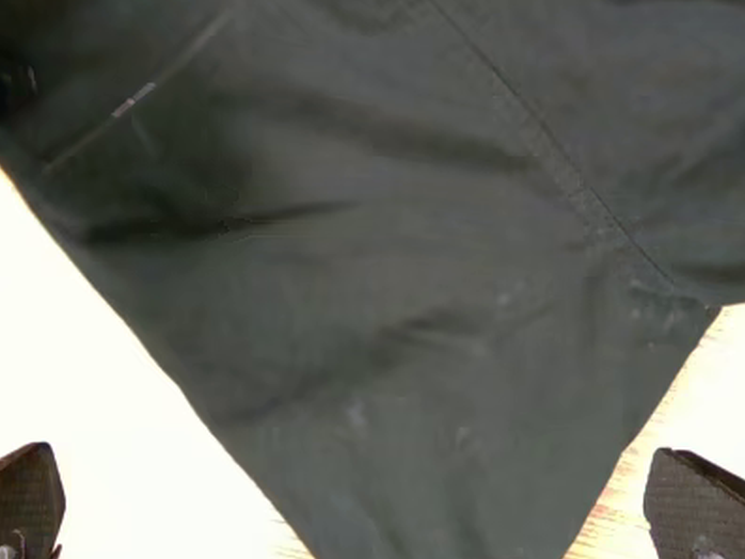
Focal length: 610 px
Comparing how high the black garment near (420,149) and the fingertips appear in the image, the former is higher.
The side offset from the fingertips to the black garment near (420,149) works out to 2.3 centimetres to the right.
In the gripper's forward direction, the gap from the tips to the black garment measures 19.2 centimetres.
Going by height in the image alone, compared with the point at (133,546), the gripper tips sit higher.
